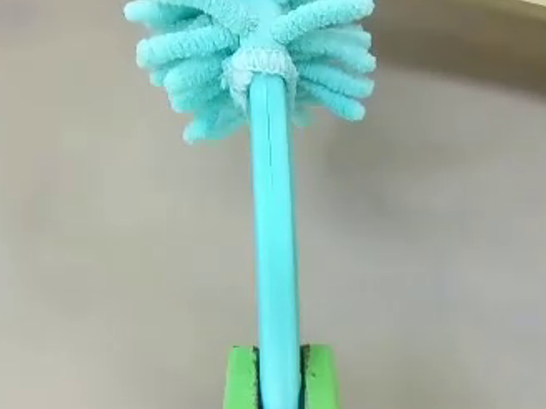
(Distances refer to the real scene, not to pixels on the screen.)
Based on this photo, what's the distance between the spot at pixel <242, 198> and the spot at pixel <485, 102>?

approximately 20.4 cm

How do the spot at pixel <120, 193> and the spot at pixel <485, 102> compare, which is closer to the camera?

the spot at pixel <485, 102>

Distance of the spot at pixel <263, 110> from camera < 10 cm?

no

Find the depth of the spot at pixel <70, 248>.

approximately 53.1 cm

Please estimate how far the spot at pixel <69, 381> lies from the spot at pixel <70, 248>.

approximately 12.2 cm

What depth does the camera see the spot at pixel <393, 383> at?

approximately 42.4 cm

